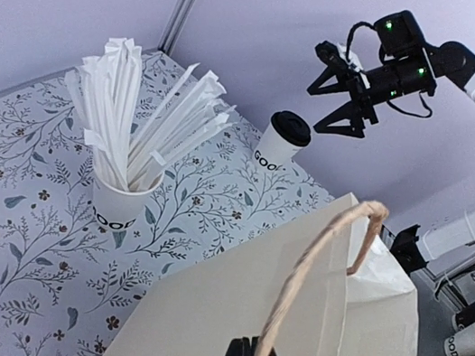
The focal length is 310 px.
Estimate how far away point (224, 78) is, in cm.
77.1
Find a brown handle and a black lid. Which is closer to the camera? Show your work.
Brown handle: at (268, 339), depth ≈ 7.9 cm
Black lid: at (289, 124), depth ≈ 56.3 cm
Comparison: 7.9 < 56.3
Closer to the camera: brown handle
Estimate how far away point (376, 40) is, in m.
0.563
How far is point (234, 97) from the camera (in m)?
0.786
